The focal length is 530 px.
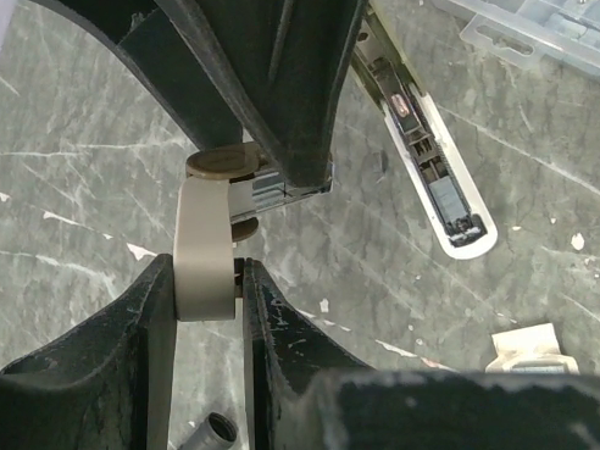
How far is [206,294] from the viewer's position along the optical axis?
132 mm

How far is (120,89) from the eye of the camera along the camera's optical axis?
1.468ft

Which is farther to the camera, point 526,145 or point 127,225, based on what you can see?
point 127,225

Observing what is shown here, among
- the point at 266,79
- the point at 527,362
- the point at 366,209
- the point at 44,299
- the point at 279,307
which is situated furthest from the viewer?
the point at 44,299

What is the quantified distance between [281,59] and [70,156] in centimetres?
37.5

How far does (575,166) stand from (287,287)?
178 mm

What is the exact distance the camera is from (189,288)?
0.131 m

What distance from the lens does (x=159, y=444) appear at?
3.89 inches

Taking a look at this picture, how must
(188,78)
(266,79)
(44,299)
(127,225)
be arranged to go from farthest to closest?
(44,299)
(127,225)
(188,78)
(266,79)

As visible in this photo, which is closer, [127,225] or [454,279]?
[454,279]

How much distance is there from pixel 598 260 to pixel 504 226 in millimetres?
46

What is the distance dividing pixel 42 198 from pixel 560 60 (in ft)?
1.393

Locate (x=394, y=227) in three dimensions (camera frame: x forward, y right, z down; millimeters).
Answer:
(327, 56, 1)

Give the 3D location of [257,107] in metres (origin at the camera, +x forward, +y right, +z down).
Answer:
(0.150, -0.012, -0.034)

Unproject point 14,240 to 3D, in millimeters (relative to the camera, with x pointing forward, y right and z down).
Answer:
(478, -276, 16)

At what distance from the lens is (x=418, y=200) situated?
0.324 m

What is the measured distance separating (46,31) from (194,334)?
36.0 centimetres

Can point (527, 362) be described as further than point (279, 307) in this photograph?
Yes

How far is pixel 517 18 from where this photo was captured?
11.02 inches

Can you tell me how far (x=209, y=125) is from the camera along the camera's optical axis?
21.3 cm

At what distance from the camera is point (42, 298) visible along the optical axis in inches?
17.69

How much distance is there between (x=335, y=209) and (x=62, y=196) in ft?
0.870

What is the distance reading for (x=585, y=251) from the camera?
285 mm
